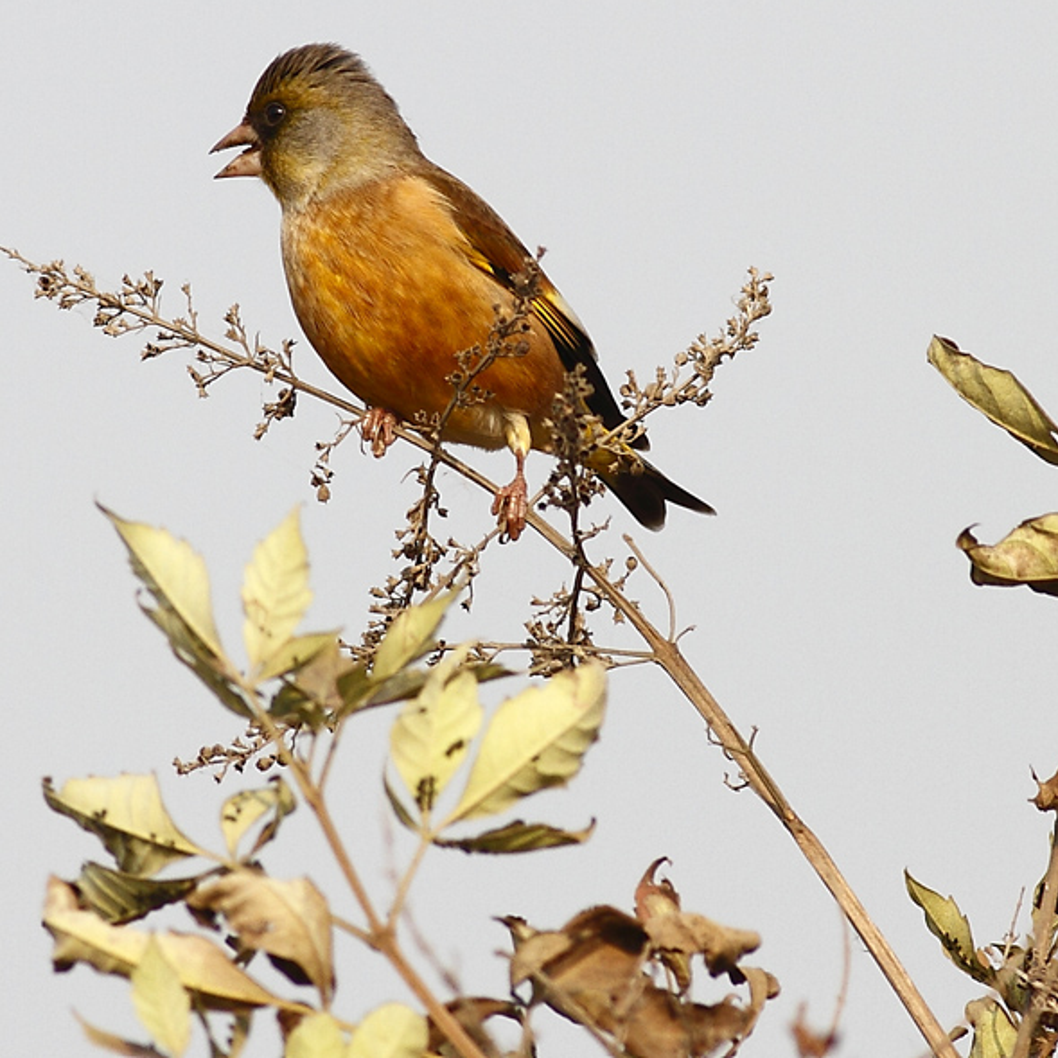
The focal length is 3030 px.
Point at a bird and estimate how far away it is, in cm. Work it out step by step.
Location: (423, 282)
Endpoints: (255, 83), (649, 529)
Size in pixels = √((649 − 255)² + (529 − 83)²) = 595 px
True size ≈ 12.7 cm
Depth = focal length × true size ÷ size in pixels = 3030 × 12.7 ÷ 595 = 64.7 cm
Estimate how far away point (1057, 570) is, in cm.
37.8
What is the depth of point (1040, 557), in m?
0.38
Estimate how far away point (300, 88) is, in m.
0.69
